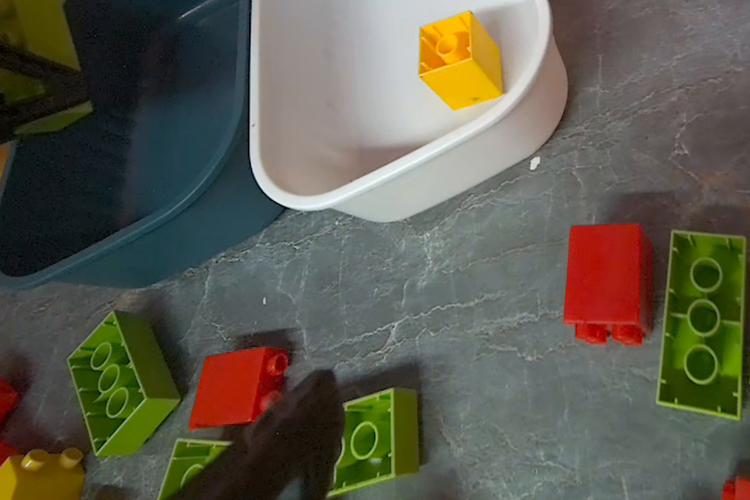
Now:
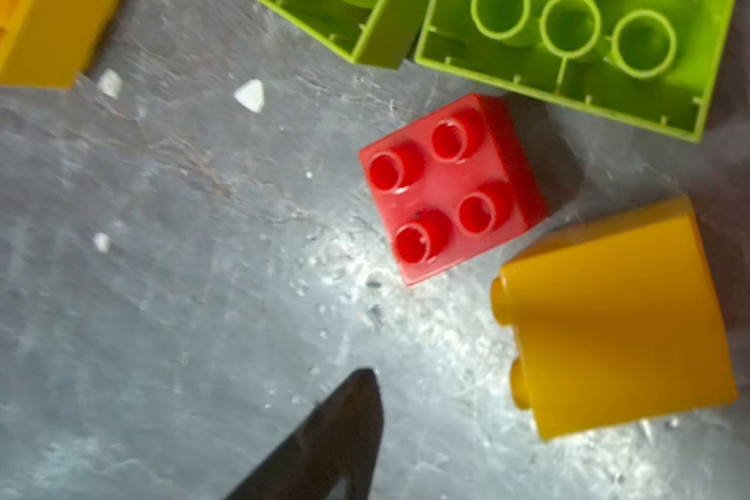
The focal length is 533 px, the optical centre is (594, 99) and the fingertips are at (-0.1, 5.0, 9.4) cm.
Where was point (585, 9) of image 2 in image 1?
[374, 430]
